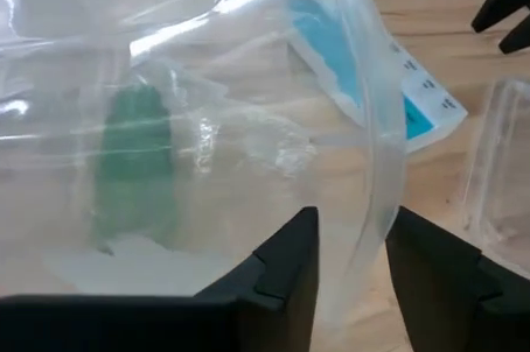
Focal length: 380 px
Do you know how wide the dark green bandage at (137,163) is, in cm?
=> 4.8 cm
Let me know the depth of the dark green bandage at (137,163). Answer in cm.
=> 26.3 cm
